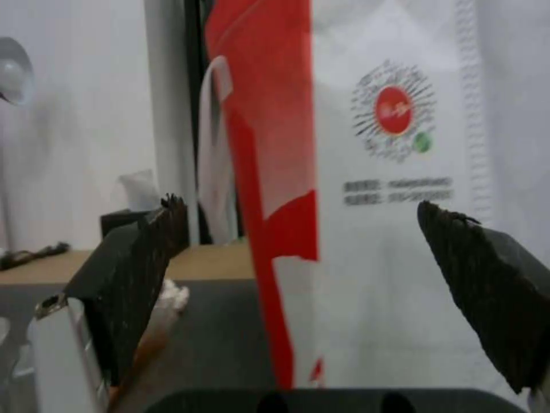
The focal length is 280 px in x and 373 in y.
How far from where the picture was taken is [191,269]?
25.86 inches

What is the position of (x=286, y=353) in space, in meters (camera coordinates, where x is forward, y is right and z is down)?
(0.183, 0.006, 0.072)

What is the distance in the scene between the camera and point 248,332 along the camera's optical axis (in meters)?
0.393

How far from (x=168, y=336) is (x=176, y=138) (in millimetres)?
685

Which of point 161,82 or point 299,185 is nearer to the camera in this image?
point 299,185

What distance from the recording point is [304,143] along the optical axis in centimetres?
17.4

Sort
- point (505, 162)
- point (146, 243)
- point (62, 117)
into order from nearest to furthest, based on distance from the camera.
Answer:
point (146, 243) < point (505, 162) < point (62, 117)

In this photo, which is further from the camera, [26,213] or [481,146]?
[26,213]

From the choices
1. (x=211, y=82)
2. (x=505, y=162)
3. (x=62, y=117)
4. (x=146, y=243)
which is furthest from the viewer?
(x=62, y=117)

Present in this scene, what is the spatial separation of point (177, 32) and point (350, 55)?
992mm

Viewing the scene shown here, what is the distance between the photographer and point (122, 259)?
0.268 ft

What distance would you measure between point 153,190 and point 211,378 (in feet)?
1.778

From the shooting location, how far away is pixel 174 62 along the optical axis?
3.160ft

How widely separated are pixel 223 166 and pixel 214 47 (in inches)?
3.05

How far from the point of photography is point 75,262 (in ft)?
2.559

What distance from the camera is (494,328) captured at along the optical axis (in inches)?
3.29

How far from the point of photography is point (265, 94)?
192 millimetres

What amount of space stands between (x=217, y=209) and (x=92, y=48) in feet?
2.786

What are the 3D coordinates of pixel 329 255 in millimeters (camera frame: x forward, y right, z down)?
(169, 32, 22)

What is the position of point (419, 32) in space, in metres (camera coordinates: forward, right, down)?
(0.164, 0.085, -0.078)

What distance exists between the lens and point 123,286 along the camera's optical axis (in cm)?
8.1

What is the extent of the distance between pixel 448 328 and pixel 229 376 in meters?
0.239

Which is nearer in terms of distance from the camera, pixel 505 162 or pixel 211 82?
pixel 505 162
